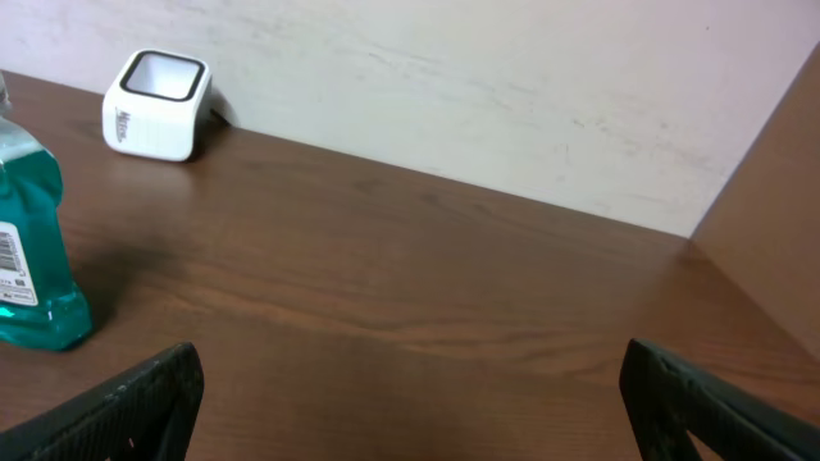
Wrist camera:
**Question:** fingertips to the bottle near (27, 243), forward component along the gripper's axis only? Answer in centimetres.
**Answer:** 10.6 cm forward.

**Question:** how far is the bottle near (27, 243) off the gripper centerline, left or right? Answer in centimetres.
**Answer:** 18.5 cm to the left or so.

